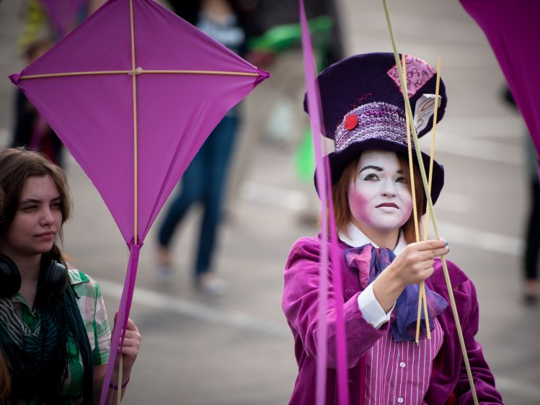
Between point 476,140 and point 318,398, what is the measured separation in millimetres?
18229

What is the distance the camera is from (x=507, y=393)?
1078cm

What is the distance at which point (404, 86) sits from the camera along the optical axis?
202 inches

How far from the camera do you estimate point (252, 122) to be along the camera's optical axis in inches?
625

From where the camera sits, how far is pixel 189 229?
53.2 ft

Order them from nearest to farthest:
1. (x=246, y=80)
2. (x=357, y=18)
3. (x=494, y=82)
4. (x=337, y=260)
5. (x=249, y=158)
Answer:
(x=337, y=260) → (x=246, y=80) → (x=249, y=158) → (x=494, y=82) → (x=357, y=18)

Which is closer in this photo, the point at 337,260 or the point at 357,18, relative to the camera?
the point at 337,260

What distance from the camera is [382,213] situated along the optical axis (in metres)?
5.58

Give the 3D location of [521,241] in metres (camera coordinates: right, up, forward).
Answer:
(2.26, -0.35, 16.28)

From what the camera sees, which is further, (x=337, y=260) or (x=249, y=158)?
(x=249, y=158)

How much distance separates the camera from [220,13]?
13356 millimetres

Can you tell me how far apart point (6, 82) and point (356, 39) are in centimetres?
905

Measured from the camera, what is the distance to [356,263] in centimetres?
550

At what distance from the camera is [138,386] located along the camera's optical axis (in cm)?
1033

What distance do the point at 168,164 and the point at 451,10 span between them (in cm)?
3404

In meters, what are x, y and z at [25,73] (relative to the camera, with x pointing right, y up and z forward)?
(-0.78, 0.41, 5.80)

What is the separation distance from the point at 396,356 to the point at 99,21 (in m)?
1.43

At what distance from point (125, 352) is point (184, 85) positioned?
0.87m

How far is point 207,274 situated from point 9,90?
1148 cm

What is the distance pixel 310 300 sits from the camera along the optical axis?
5253mm

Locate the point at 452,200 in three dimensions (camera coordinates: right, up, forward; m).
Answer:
(1.83, 0.02, 18.25)

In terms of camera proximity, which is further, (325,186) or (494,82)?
(494,82)

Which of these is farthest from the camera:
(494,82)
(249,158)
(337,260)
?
(494,82)
